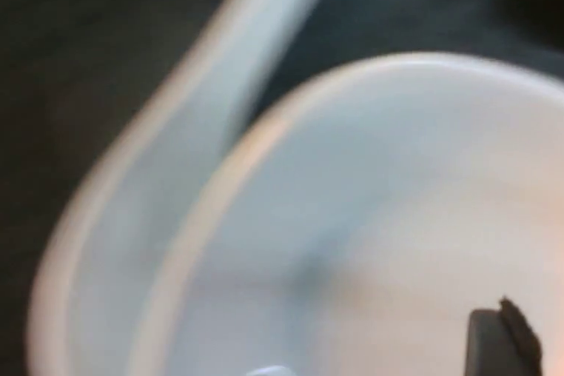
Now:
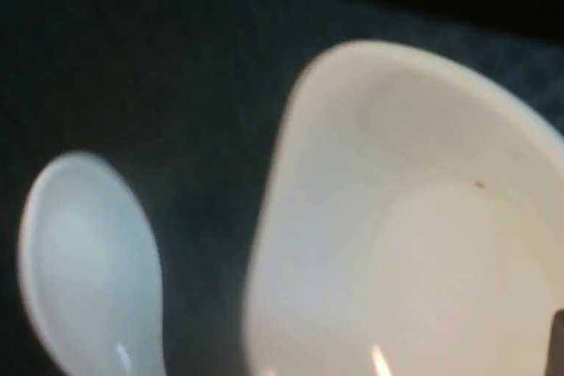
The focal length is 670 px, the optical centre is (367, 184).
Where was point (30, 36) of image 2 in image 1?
out of view
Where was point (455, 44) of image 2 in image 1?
out of view
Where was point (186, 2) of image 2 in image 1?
out of view
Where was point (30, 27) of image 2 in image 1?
out of view
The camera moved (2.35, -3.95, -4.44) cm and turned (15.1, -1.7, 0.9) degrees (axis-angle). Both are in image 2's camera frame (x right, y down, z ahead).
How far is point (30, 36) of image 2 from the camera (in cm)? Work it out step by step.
Match in image 1: out of view, so can't triangulate
Estimated depth ≈ 22.6 cm
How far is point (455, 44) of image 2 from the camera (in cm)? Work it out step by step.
Match in image 1: out of view, so can't triangulate
Estimated depth ≈ 22.1 cm
